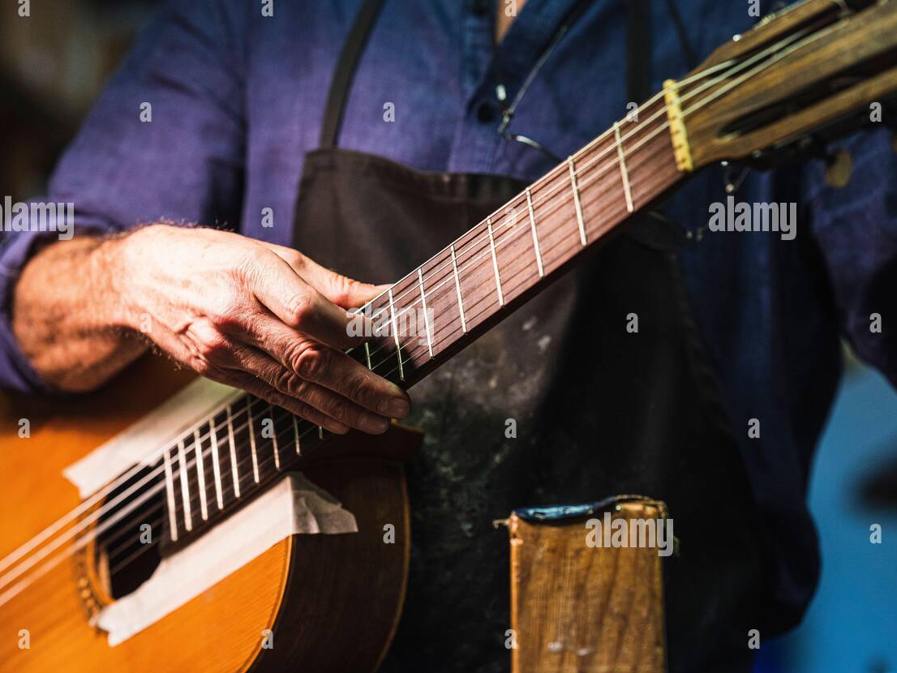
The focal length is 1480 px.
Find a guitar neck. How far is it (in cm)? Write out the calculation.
Position in the image: (431, 313)
Opposite edges: (165, 512), (667, 136)
Apparent size = sqrt((667 - 165)^2 + (512 - 136)^2) = 627 px
Actual size: about 45.7 cm
Depth = focal length * actual size / apparent size = 1480 * 45.7 / 627 = 107.9 cm
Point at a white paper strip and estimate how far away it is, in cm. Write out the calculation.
Position in the image: (225, 552)
Opposite edges: (99, 626), (327, 494)
Apparent size = sqrt((327 - 99)^2 + (626 - 494)^2) = 263 px
Actual size: about 20.9 cm
Depth = focal length * actual size / apparent size = 1480 * 20.9 / 263 = 117.6 cm
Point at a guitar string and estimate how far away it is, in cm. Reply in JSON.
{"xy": [545, 179], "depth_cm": 105.7}
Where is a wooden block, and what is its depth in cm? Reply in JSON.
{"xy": [586, 596], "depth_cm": 103.2}
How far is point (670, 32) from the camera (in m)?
1.265
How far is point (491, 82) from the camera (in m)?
1.276
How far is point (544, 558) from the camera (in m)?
1.031
